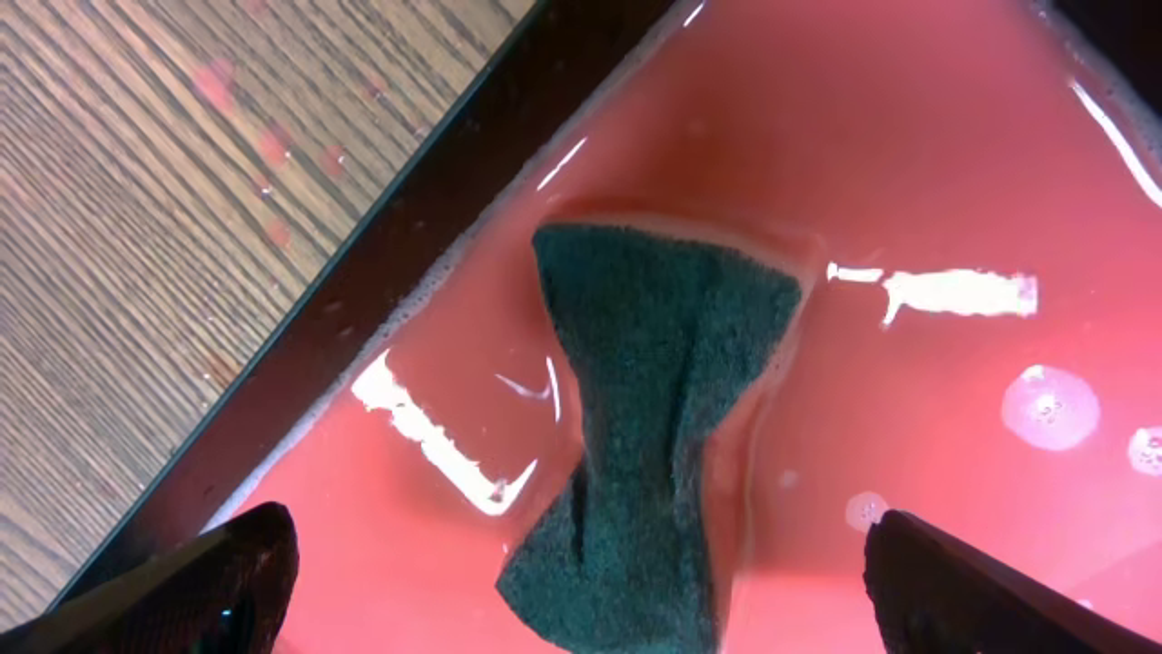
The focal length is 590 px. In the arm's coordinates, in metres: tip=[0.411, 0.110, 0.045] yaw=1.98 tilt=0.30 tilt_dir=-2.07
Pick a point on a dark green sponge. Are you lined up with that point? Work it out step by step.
Dark green sponge: pixel (663, 427)
Going straight down, the gripper lands at: (594, 487)
Offset right in the image ≈ 0.012 m
Offset up in the image ≈ 0.013 m
Image right, in the arm's axes = (cos(yaw), sin(yaw)) = (cos(1.98), sin(1.98)) = (-0.398, 0.917)
Image up, in the arm's axes = (-sin(yaw), cos(yaw)) = (-0.917, -0.398)
Move = offset right × image right + offset up × image up = 0.012 × (-0.398, 0.917) + 0.013 × (-0.917, -0.398) = (-0.017, 0.006) m
Goal = tip + move = (0.411, 0.110) + (-0.017, 0.006) = (0.394, 0.116) m
Length of the move = √((-0.017)² + 0.006²) = 0.018 m
Lined up (within 0.02 m)? 0.018 < 0.02, so yes
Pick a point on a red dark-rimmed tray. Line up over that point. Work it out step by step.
Red dark-rimmed tray: pixel (945, 164)
Going straight down, the gripper lands at: (594, 487)
Offset right in the image ≈ 0.062 m
Offset up in the image ≈ 0.060 m
Image right, in the arm's axes = (cos(yaw), sin(yaw)) = (cos(1.98), sin(1.98)) = (-0.398, 0.917)
Image up, in the arm's axes = (-sin(yaw), cos(yaw)) = (-0.917, -0.398)
Move = offset right × image right + offset up × image up = 0.062 × (-0.398, 0.917) + 0.060 × (-0.917, -0.398) = (-0.080, 0.033) m
Goal = tip + move = (0.411, 0.110) + (-0.080, 0.033) = (0.331, 0.143) m
Length of the move = √((-0.080)² + 0.033²) = 0.087 m
Lined up before moving (within 0.02 m)? 0.087 ≥ 0.02, so no
